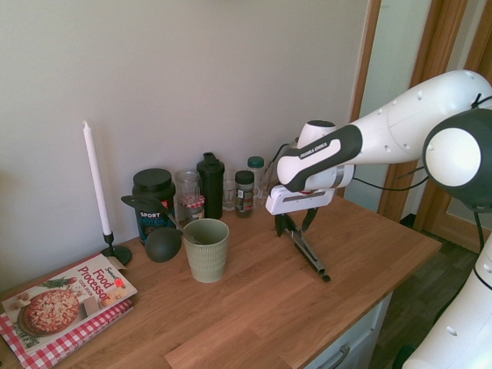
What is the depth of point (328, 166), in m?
0.657
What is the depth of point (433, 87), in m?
0.480
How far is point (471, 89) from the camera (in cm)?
44.9
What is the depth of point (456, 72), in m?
0.468
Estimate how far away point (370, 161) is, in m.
0.607
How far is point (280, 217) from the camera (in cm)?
96.2
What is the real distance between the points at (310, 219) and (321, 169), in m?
0.361
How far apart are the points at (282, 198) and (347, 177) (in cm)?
18.6
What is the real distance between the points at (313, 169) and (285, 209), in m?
0.264
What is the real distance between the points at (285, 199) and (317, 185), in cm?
15.9
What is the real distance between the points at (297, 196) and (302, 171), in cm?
22.3
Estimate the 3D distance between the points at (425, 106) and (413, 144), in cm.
6.1
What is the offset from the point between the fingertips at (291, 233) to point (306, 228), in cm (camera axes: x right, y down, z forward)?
4.3, -1.6, -0.5
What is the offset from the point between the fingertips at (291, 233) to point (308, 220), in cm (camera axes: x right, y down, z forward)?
4.4, -4.0, -1.9
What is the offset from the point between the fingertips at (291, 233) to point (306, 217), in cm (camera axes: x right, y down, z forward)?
4.1, -4.8, -1.2
